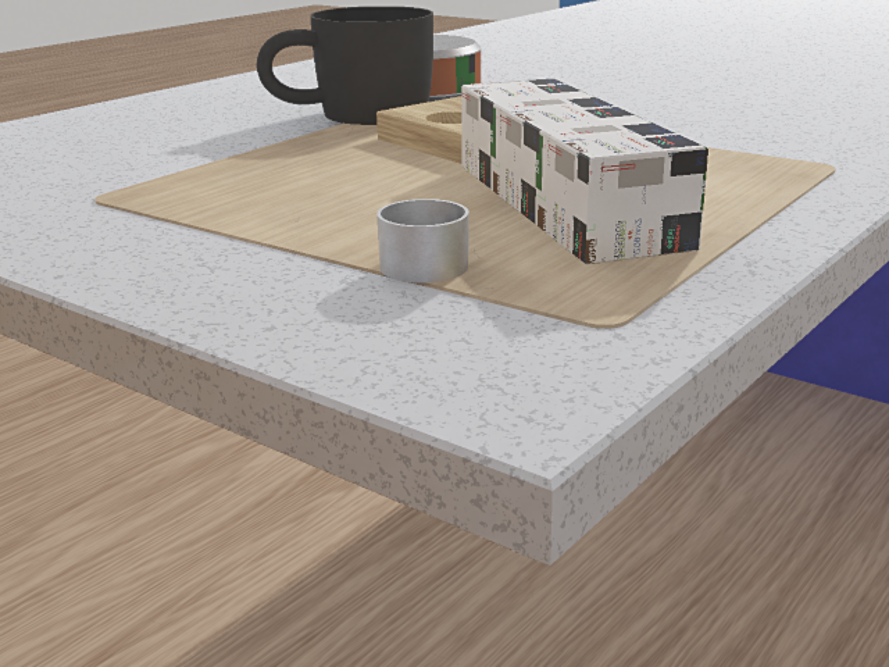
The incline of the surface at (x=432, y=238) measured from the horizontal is 90 degrees.
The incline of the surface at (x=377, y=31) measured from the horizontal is 90 degrees.
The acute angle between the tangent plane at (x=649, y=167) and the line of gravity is 0 degrees.
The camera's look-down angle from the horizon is 24 degrees.
